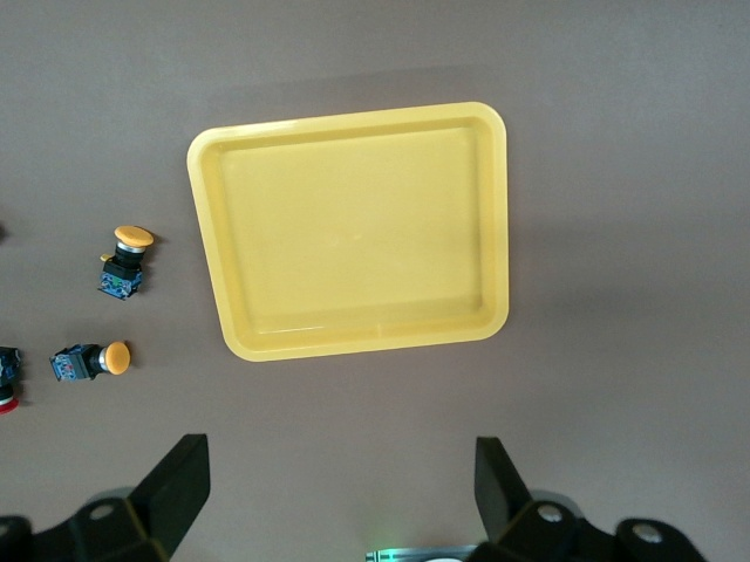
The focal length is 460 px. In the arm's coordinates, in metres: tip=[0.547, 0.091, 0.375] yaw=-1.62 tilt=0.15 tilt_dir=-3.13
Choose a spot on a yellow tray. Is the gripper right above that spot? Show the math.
Yellow tray: at (355, 228)
Spot straight below the gripper: (362, 249)
Error right in the image ≈ -0.007 m
Error up in the image ≈ 0.024 m
Image right, in the arm's axes = (cos(yaw), sin(yaw)) = (cos(-1.62), sin(-1.62)) = (-0.049, -0.999)
Image up, in the arm's axes = (-sin(yaw), cos(yaw)) = (0.999, -0.049)
Move = error right × image right + error up × image up = -0.007 × (-0.049, -0.999) + 0.024 × (0.999, -0.049) = (0.024, 0.006) m
Target = tip + move = (0.547, 0.091) + (0.024, 0.006) = (0.571, 0.097) m
Length of the move = √(0.024² + 0.006²) = 0.025 m
Lined up (within 0.02 m)? 0.025 ≥ 0.02, so no
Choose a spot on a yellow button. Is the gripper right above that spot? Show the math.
Yellow button: at (134, 237)
Spot straight below the gripper: (362, 249)
Error right in the image ≈ -0.250 m
Error up in the image ≈ 0.021 m
Image right, in the arm's axes = (cos(yaw), sin(yaw)) = (cos(-1.62), sin(-1.62)) = (-0.049, -0.999)
Image up, in the arm's axes = (-sin(yaw), cos(yaw)) = (0.999, -0.049)
Move = error right × image right + error up × image up = -0.250 × (-0.049, -0.999) + 0.021 × (0.999, -0.049) = (0.033, 0.249) m
Target = tip + move = (0.547, 0.091) + (0.033, 0.249) = (0.580, 0.340) m
Length of the move = √(0.033² + 0.249²) = 0.251 m
Lined up (within 0.02 m)? 0.251 ≥ 0.02, so no
